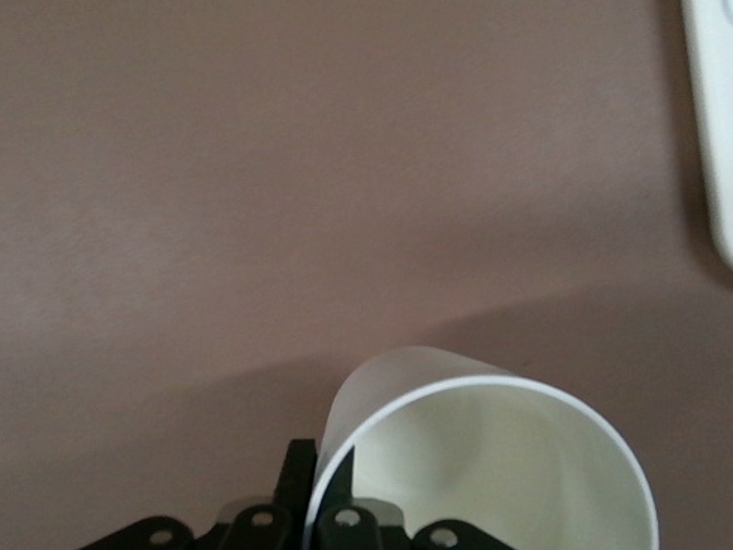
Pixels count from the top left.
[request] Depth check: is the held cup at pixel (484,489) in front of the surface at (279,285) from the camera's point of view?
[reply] yes
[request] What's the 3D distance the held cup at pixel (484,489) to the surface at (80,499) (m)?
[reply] ~0.187 m
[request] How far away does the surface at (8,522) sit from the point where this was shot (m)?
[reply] ~0.262 m
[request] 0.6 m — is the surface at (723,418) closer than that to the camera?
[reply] yes
